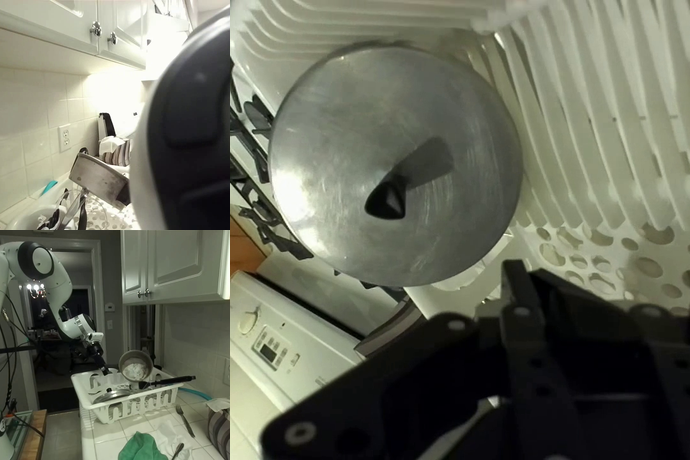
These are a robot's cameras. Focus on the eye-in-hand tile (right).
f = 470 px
Hey, how wide's the domed lid at column 397, row 167? Tell me briefly. Answer: Approximately 0.152 m.
